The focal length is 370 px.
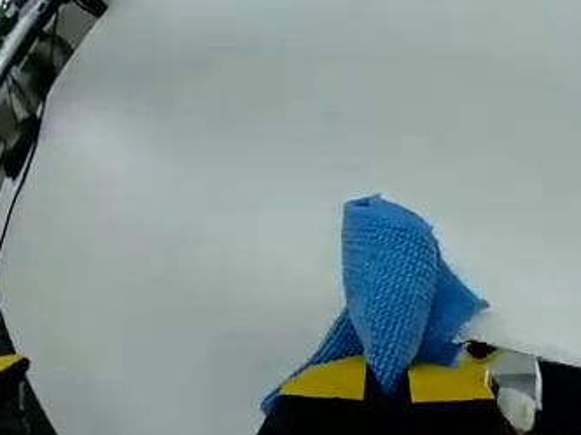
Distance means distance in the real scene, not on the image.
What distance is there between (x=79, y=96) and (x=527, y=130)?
0.491m

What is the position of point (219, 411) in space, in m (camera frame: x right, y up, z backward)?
(-0.040, -0.097, -0.165)

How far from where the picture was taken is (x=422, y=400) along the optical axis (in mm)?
75

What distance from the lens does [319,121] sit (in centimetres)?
19.5

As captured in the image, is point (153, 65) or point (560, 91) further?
point (153, 65)

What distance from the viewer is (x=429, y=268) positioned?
0.095m

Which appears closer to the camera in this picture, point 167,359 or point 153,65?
point 167,359

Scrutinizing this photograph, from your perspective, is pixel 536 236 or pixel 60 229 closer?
pixel 536 236

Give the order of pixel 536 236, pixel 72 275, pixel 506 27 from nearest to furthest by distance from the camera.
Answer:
pixel 536 236 → pixel 506 27 → pixel 72 275

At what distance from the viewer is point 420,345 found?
3.84 inches

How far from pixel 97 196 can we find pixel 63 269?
0.072m

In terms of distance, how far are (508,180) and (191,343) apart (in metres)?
0.176

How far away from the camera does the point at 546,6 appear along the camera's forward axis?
0.495ft

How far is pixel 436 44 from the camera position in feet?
0.580

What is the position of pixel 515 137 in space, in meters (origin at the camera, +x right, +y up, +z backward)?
(0.100, 0.036, -0.140)

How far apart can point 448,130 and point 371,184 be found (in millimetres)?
45

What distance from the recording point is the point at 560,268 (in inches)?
4.49

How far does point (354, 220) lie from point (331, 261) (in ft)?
0.205

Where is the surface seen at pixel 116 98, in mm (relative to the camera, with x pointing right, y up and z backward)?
(-185, 116, -337)

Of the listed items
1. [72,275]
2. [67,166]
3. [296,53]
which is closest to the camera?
[296,53]

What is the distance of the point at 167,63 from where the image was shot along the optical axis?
30.8cm

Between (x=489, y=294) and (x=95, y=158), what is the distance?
0.331 m

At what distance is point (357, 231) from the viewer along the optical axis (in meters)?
0.102
